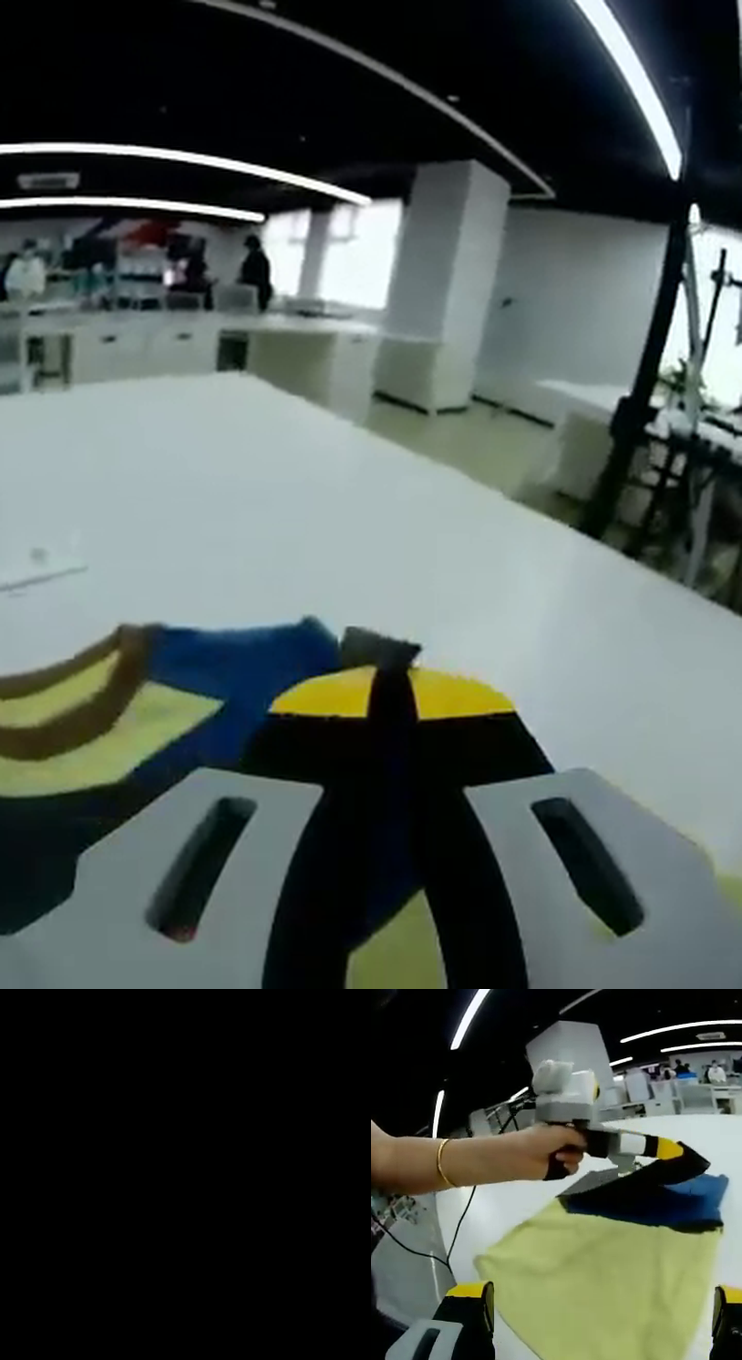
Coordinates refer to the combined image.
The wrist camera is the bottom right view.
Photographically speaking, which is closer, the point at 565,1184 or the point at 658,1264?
the point at 658,1264

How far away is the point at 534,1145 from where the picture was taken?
203 mm

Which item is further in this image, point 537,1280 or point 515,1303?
point 537,1280

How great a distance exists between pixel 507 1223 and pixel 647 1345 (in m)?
0.391

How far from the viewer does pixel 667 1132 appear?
0.645 metres

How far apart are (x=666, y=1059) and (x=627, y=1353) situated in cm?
686.5

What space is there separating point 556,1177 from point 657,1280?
0.168m

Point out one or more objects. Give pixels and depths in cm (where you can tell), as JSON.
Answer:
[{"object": "gold bracelet", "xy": [439, 1161]}, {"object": "garment", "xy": [607, 1272], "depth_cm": 20.8}]

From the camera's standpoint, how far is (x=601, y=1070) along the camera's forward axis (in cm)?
312.8

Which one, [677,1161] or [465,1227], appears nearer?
[677,1161]

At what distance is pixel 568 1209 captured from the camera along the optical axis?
0.380 m

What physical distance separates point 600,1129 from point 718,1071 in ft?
19.980

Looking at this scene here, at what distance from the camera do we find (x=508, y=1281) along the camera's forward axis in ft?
0.856

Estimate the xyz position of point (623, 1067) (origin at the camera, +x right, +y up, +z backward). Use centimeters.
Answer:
(183.4, 340.5, -509.4)

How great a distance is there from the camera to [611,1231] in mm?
275

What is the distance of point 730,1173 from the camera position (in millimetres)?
276

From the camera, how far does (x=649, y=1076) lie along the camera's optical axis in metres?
2.243

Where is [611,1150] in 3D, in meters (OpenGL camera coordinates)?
(0.059, 0.026, -0.201)
